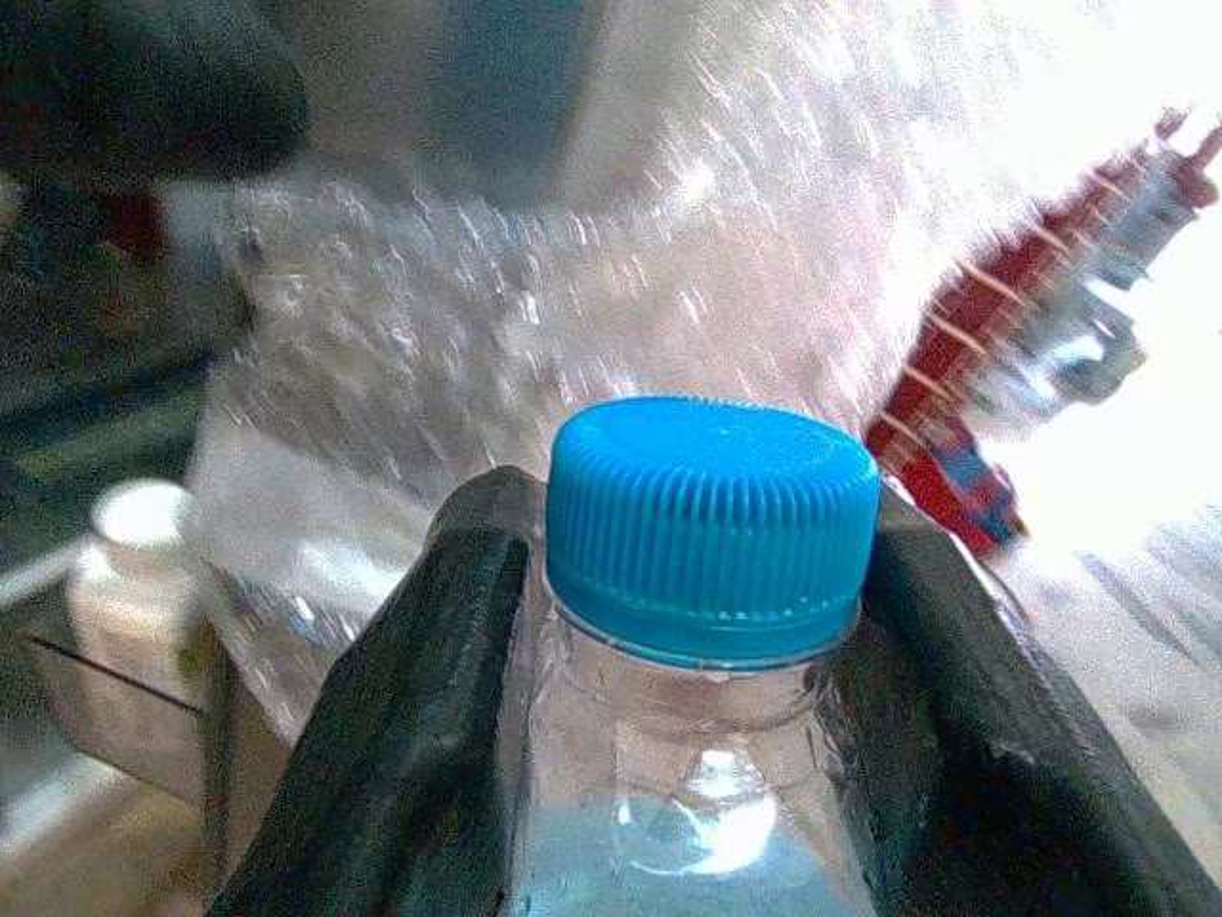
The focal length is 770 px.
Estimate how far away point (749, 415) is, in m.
0.08
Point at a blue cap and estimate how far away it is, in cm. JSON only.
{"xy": [705, 516], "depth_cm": 6.1}
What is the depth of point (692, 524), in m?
0.06
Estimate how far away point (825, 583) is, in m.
0.07
